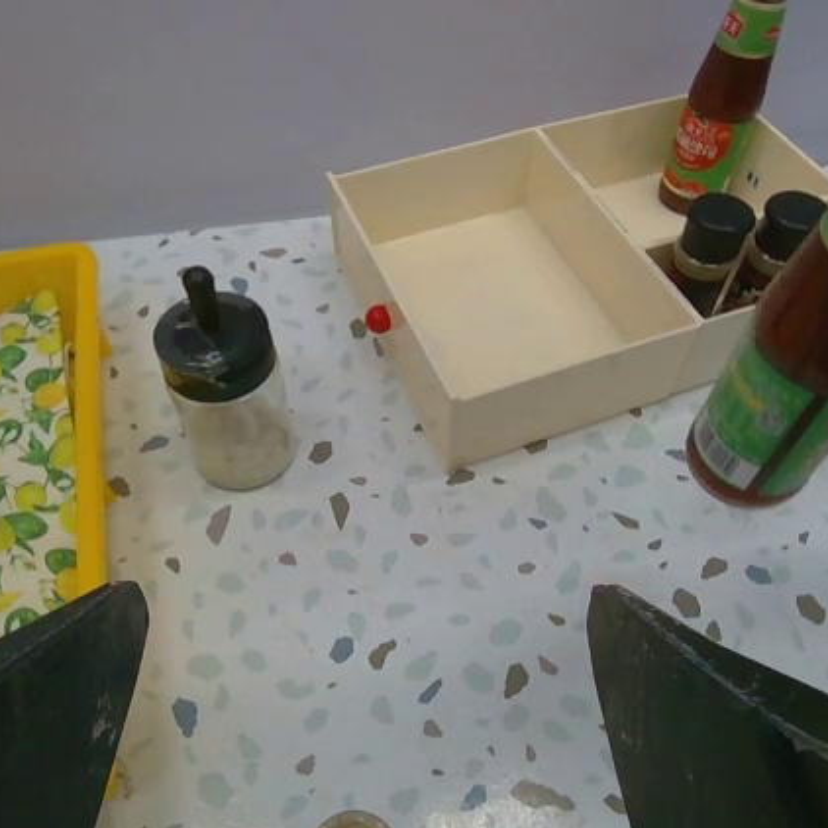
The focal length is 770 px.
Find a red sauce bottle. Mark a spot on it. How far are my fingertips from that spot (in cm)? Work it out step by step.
Where the fingertips would meet: at (364, 603), depth ≈ 14.8 cm
Red sauce bottle: at (728, 89), depth ≈ 53.9 cm
Forward = object depth - fingertip depth = 53.9 - 14.8 = 39.1 cm
Right of the fingertips ≈ 23.7 cm
Down from the fingertips ≈ -30.1 cm
Total distance = √(forward² + right² + down²) = √(39.1² + 23.7² + (-30.1)²) = 54.7 cm
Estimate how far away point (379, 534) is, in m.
0.464
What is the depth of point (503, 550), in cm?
45.8
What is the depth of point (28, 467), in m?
0.455
